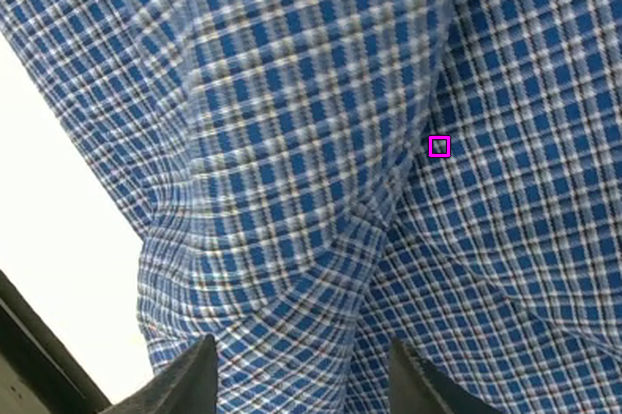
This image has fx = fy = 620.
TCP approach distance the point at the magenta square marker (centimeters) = 5
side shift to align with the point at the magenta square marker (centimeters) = 4 right
